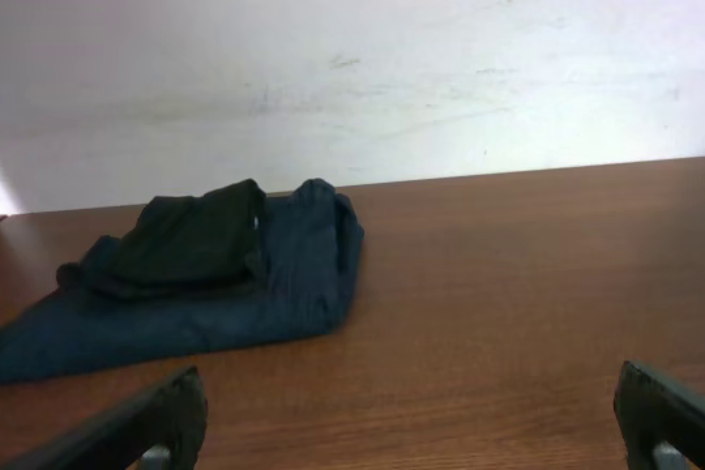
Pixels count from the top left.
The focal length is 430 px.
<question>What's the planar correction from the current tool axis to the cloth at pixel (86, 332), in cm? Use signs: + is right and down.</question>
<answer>-25.1, 13.6</answer>
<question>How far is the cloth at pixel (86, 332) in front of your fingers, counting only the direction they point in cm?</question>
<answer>18.5</answer>
